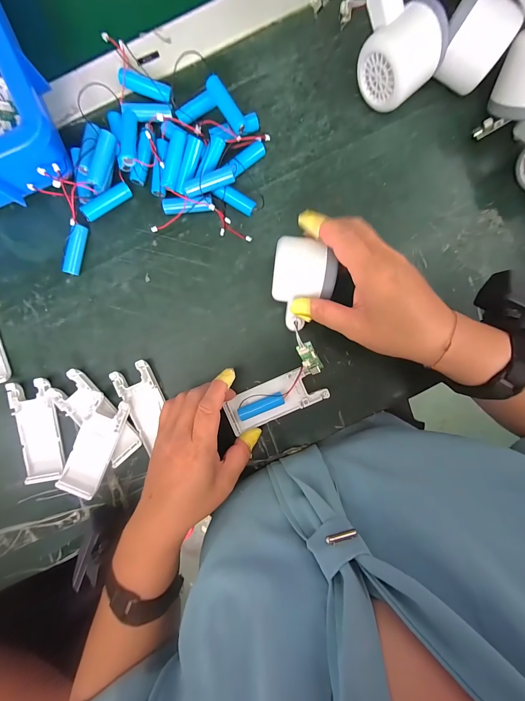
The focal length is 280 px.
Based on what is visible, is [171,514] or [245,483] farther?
[245,483]

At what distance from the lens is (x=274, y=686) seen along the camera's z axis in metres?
0.16

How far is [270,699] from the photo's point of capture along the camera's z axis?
0.15 metres

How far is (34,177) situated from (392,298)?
0.34m

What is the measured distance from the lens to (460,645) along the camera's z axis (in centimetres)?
14.9

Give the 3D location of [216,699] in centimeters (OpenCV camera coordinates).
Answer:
(-2.7, 20.8, 16.8)

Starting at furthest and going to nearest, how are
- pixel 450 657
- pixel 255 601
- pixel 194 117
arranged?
pixel 194 117, pixel 255 601, pixel 450 657

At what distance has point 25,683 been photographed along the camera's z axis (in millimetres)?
333

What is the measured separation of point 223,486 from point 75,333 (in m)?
0.22

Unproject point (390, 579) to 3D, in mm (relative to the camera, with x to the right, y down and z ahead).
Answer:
(82, 146, 180)

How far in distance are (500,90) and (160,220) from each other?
34.9 cm

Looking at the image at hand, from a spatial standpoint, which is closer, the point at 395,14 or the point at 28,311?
the point at 395,14

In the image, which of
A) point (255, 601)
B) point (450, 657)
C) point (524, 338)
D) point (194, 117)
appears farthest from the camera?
point (194, 117)

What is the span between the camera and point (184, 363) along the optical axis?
0.993 feet

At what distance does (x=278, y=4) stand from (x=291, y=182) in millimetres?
177

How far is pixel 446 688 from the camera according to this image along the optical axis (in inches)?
5.67

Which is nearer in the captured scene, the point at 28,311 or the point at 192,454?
the point at 192,454

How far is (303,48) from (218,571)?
0.49 m

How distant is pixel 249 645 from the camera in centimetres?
18.0

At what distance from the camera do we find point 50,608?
0.37 metres

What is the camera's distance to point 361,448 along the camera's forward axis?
0.892 feet

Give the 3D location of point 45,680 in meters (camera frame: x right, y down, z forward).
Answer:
(-0.264, 0.401, 0.343)

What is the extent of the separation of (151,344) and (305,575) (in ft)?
0.80
